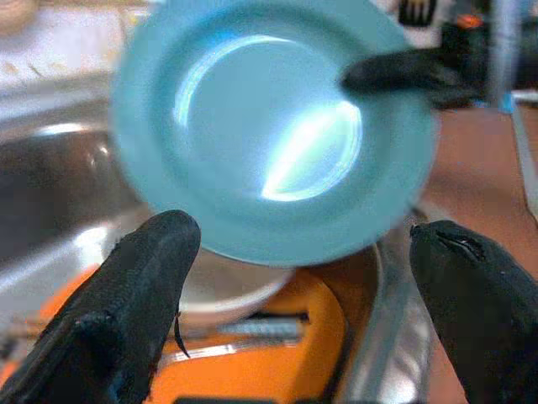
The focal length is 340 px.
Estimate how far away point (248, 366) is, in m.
0.262
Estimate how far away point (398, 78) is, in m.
0.226
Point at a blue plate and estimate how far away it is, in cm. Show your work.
Location: (270, 126)
Edges: (113, 133), (433, 133)
Size in the image = 433 - 113 = 320 px
Physical size ≈ 21.2 cm
Distance = focal length × physical size / size in the image = 340 × 21.2 / 320 = 22.5 cm
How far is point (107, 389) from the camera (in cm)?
6.1
